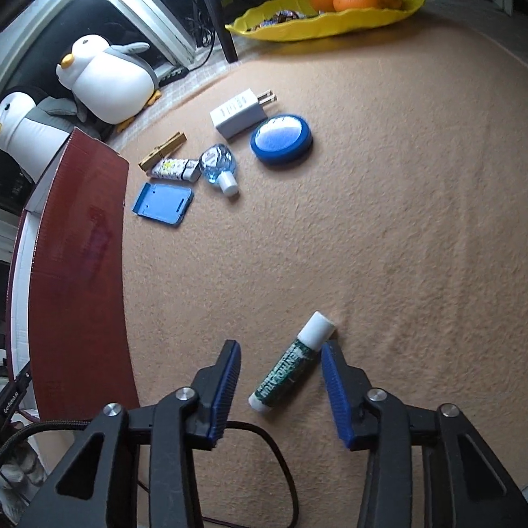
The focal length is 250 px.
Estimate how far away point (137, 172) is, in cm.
25.6
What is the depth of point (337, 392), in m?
0.09
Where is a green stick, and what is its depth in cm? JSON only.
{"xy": [293, 364], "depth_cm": 13.8}
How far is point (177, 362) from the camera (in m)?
0.18
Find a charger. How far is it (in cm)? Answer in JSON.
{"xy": [240, 109], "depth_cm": 18.4}
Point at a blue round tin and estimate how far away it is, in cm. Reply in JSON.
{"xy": [281, 140], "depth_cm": 17.2}
